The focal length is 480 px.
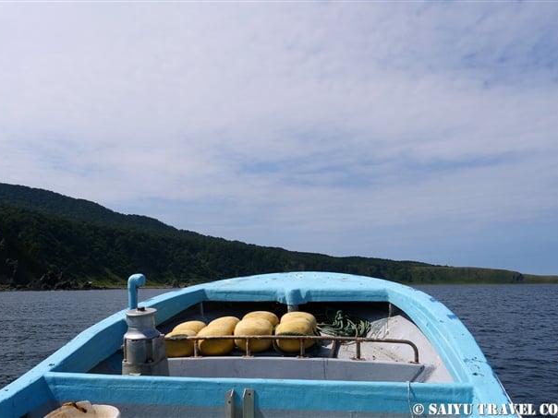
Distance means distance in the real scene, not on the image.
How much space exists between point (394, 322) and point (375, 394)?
158 inches

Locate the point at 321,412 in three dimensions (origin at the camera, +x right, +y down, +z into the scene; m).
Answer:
(0.31, 1.51, 3.57)

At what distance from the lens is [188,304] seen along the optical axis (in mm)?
7560

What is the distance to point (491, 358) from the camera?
78.2ft

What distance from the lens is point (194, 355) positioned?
5642mm

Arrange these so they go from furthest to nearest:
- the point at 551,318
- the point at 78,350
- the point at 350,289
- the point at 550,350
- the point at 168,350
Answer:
the point at 551,318, the point at 550,350, the point at 350,289, the point at 168,350, the point at 78,350

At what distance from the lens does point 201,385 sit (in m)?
3.68

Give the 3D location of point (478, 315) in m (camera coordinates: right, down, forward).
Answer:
(20.03, 10.72, 48.31)

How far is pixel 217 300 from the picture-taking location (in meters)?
7.93

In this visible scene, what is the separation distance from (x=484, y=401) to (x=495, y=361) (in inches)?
884

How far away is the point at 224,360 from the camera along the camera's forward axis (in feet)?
18.1

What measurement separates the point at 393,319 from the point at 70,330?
114 feet

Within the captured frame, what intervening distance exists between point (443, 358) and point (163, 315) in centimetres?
386

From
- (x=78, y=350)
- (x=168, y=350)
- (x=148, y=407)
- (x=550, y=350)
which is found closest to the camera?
(x=148, y=407)

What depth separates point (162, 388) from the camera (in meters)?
3.75

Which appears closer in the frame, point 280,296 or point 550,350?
point 280,296

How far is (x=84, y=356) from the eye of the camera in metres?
4.83

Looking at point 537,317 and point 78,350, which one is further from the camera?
point 537,317

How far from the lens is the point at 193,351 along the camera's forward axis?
569 centimetres

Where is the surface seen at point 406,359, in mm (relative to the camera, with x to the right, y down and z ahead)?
(1577, 1874, 5976)

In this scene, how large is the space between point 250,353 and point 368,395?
2.55 m

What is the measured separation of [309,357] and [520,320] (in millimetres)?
44173

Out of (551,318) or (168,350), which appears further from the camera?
(551,318)
